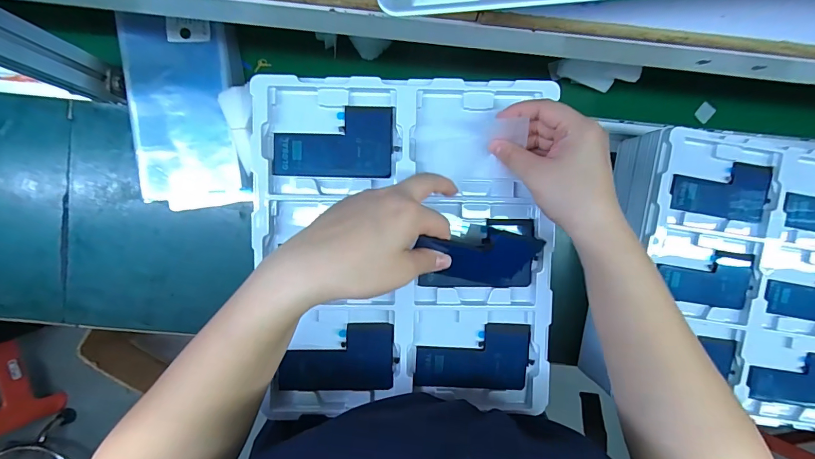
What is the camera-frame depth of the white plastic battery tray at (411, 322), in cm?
36.1
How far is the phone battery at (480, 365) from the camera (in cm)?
37.4
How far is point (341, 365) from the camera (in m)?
0.367
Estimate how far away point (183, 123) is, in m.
0.452
